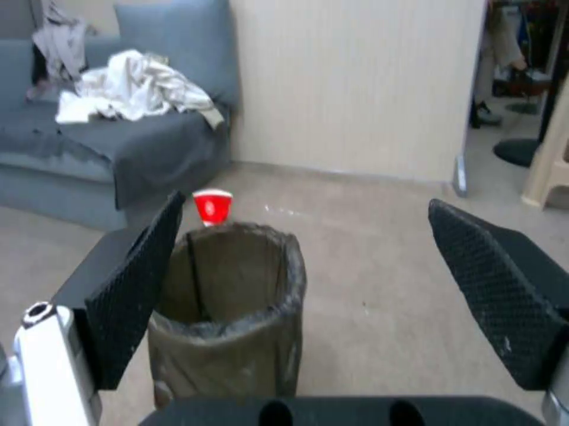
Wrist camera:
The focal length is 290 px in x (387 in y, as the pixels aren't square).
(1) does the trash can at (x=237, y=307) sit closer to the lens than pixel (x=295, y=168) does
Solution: yes
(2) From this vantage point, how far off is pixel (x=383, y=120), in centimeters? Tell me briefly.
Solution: The range from the camera to pixel (x=383, y=120) is 140.6 cm.
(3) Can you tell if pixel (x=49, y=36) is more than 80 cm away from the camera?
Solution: yes
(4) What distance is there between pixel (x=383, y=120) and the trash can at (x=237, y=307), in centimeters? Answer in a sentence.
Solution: Taking depth into account, pixel (x=383, y=120) and the trash can at (x=237, y=307) are 110.9 cm apart.
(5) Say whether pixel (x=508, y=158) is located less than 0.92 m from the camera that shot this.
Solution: no
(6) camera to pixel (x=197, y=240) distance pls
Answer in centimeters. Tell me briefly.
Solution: In camera coordinates, pixel (x=197, y=240) has a depth of 54.8 cm.
